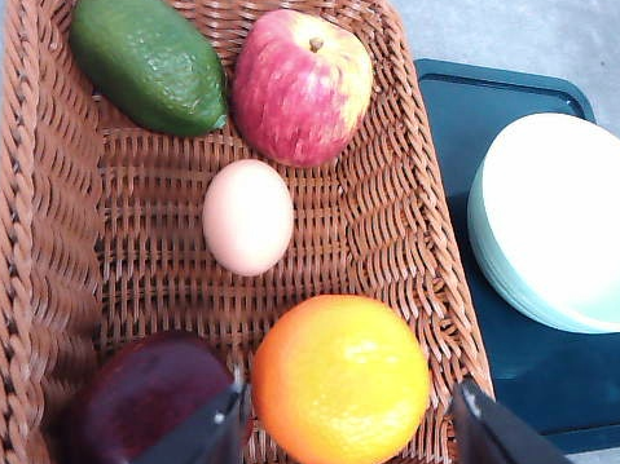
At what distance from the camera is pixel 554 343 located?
35.5 centimetres

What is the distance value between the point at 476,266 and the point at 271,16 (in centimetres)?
19.0

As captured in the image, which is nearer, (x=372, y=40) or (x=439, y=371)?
(x=439, y=371)

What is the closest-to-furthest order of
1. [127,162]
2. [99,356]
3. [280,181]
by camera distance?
1. [99,356]
2. [280,181]
3. [127,162]

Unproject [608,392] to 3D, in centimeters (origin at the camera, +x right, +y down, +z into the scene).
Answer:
(18.5, 10.0, 35.0)

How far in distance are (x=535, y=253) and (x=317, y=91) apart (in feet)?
0.615

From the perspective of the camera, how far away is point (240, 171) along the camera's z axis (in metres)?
0.286

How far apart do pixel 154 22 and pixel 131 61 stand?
22mm

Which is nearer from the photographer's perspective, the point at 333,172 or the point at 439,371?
the point at 439,371

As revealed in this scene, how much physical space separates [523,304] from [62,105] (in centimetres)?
25.5

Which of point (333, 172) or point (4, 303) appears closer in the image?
point (4, 303)

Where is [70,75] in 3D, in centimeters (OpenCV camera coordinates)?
(-11.5, -7.6, 30.1)

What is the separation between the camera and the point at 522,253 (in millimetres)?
371

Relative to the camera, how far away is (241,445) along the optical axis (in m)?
0.114

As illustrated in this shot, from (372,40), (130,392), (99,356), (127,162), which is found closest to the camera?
(130,392)

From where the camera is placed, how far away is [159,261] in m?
0.297

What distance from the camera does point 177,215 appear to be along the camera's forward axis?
30.8 centimetres

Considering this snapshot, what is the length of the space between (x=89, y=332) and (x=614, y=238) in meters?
0.318

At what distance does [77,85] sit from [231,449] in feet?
0.808

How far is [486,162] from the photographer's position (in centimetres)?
32.6

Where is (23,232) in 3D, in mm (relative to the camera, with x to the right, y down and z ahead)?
(-105, 0, 228)

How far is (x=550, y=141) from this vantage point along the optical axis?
0.368m

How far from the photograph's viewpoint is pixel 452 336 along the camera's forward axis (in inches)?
10.71
